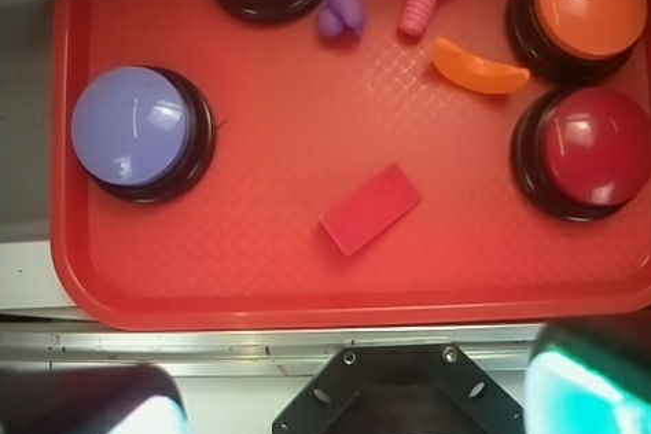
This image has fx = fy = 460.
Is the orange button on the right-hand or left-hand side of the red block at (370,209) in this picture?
Right.

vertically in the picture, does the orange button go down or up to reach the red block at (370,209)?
Down.

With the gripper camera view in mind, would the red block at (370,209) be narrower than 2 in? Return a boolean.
True

